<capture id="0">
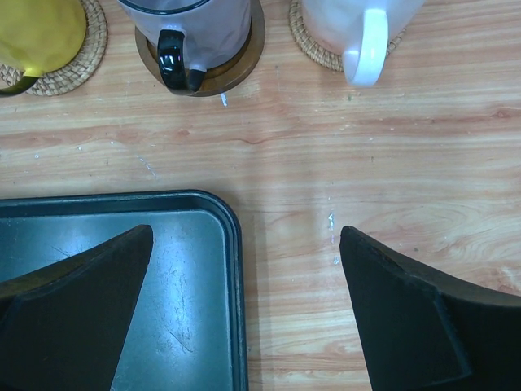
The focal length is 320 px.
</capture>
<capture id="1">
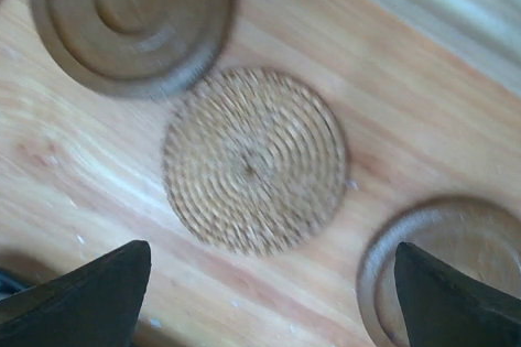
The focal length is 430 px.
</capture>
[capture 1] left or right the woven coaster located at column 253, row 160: Left
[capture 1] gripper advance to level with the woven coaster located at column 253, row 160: 3.8 inches
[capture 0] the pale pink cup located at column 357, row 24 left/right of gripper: Right
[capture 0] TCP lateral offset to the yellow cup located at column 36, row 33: Left: 6.0 inches
